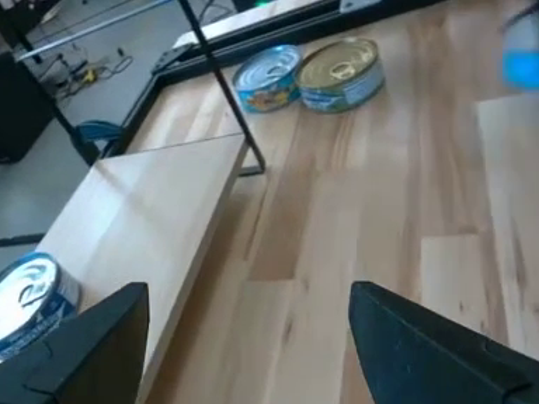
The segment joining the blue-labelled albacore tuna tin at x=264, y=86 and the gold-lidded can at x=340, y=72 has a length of 86 millimetres.
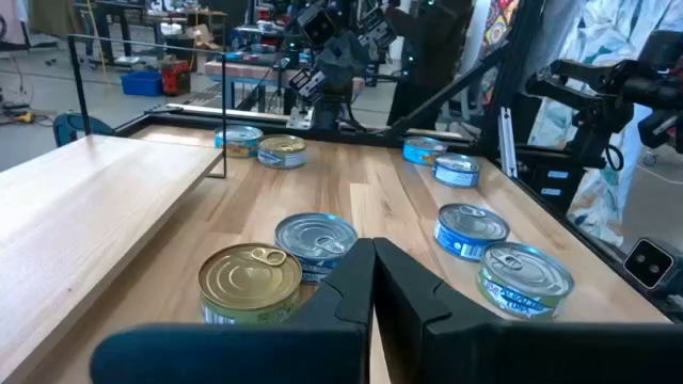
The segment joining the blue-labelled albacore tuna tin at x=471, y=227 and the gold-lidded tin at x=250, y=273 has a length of 260 millimetres.
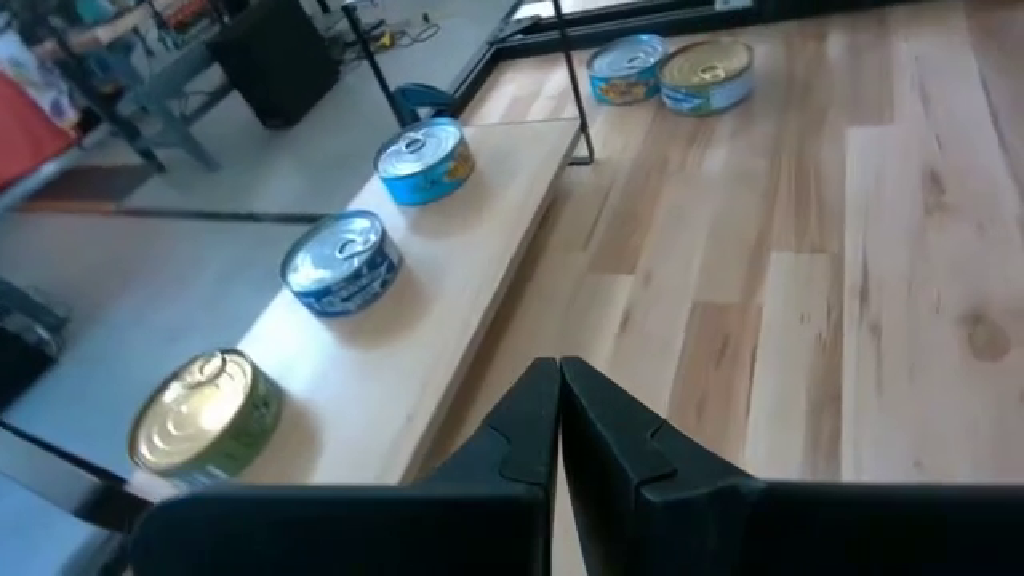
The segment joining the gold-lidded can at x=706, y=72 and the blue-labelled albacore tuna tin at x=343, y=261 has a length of 366 millimetres.
